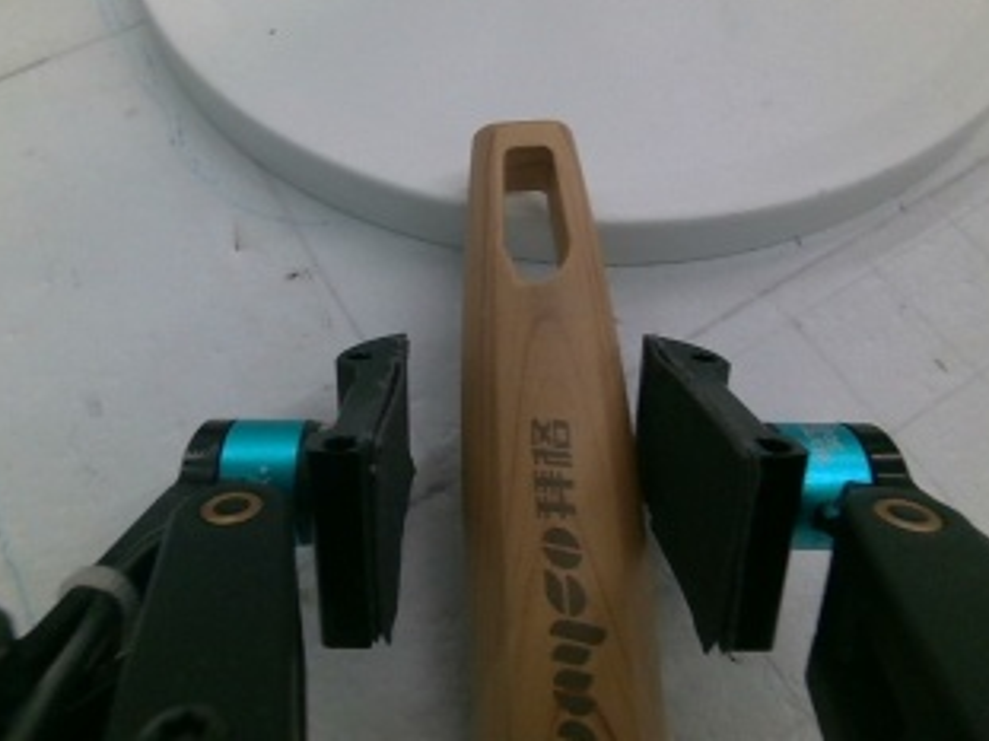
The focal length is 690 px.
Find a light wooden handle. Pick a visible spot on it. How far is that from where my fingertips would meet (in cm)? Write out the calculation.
Where the fingertips would meet: at (521, 397), depth ≈ 11.2 cm
Light wooden handle: at (558, 570), depth ≈ 7.9 cm
Forward = object depth - fingertip depth = 7.9 - 11.2 = -3.3 cm
Right of the fingertips ≈ 0.1 cm
Down from the fingertips ≈ 1.8 cm
Total distance = √(forward² + right² + down²) = √((-3.3)² + 0.1² + 1.8²) = 3.8 cm
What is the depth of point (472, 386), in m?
0.09
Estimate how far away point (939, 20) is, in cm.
13.2
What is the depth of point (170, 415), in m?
0.11
